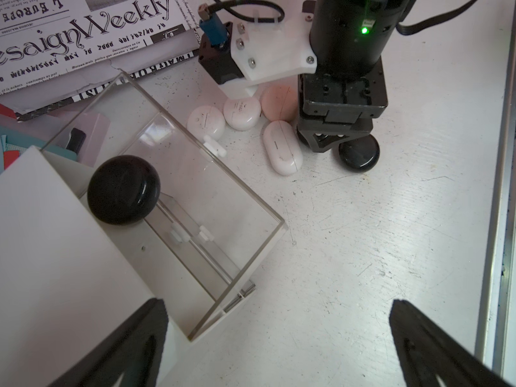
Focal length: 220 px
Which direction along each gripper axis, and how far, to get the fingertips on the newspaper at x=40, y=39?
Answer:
Left: 0.289 metres; up: 0.121 metres; forward: 0.238 metres
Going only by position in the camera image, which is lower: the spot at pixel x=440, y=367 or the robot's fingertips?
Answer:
The spot at pixel x=440, y=367
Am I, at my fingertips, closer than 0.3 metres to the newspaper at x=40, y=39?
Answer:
No
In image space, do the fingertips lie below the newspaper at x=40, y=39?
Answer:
Yes
